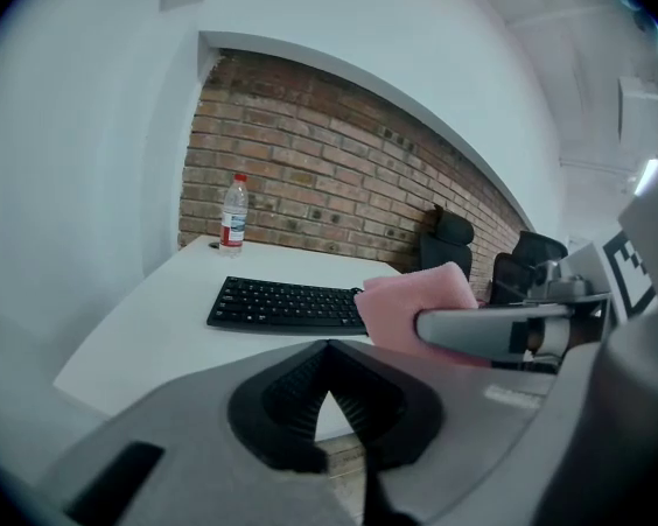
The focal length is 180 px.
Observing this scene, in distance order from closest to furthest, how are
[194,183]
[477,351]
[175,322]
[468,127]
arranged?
[477,351], [175,322], [194,183], [468,127]

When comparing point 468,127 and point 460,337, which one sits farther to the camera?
point 468,127

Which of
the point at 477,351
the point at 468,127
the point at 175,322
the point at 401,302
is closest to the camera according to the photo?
the point at 477,351

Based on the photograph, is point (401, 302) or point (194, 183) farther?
point (194, 183)

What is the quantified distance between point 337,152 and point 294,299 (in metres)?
0.573

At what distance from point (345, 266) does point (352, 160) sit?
41.7cm

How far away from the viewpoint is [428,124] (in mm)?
579

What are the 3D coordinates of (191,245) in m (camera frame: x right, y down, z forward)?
(-0.416, -0.051, 0.451)

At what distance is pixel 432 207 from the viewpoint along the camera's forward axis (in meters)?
0.819

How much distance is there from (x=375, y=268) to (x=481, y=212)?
3.217 feet

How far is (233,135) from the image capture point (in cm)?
47.2

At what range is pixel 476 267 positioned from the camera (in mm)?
1163

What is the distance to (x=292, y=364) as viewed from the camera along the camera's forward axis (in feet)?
0.270

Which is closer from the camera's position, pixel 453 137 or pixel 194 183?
pixel 194 183

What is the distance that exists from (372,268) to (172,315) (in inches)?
25.25

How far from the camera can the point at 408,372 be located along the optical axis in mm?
68

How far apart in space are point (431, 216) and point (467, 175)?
15.67 inches

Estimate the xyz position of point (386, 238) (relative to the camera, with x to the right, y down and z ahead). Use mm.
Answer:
(271, -114, 799)

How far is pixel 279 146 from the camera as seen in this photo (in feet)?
1.747

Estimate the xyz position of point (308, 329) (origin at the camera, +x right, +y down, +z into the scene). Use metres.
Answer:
(-0.031, 0.103, 0.262)

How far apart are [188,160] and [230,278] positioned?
0.506m

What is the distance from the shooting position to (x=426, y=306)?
0.410 feet

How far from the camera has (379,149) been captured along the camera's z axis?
63.8 cm
